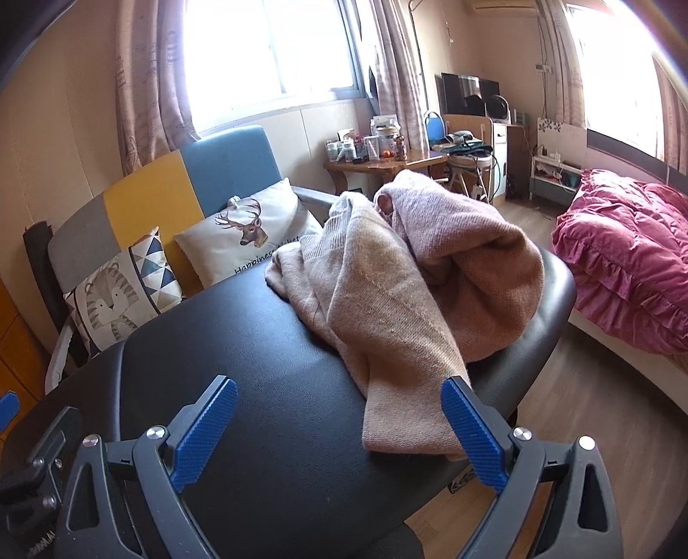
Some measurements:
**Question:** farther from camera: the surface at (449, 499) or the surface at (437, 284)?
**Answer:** surface at (449, 499)

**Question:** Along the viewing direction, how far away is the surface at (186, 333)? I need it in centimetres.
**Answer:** 42.8

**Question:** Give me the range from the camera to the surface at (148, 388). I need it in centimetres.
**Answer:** 33.6

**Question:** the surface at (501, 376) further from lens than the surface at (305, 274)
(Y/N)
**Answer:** N

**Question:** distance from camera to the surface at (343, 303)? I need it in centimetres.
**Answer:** 30.1

